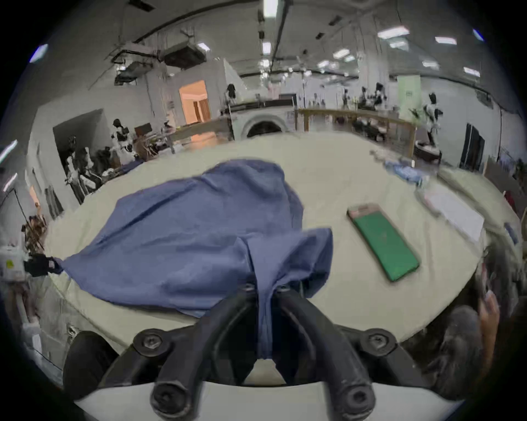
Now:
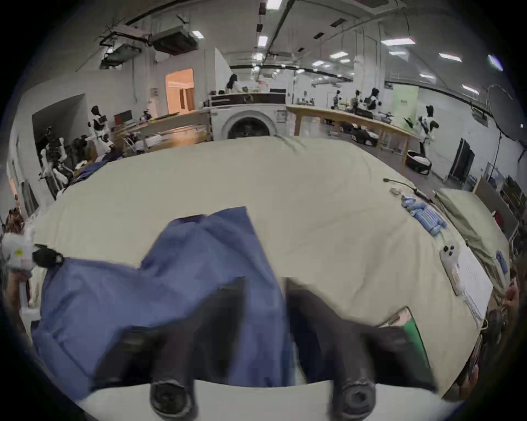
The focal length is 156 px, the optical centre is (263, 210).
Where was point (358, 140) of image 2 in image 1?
[370, 137]
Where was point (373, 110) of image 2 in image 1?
[379, 104]
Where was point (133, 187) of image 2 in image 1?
[180, 169]
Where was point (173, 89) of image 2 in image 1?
[187, 101]
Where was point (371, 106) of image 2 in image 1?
[377, 101]
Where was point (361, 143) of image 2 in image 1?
[372, 139]
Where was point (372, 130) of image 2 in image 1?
[380, 125]
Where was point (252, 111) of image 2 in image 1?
[266, 115]
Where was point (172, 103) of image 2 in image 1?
[188, 114]
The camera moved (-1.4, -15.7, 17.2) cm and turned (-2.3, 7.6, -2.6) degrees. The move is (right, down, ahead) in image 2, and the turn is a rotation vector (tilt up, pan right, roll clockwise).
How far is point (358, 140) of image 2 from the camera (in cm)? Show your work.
Match in image 1: (370, 137)
Lens distortion: too large to triangulate
Depth ≈ 313.9 cm
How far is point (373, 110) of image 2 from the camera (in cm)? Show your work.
Match in image 1: (379, 104)
Lens distortion: too large to triangulate
Depth ≈ 259.7 cm
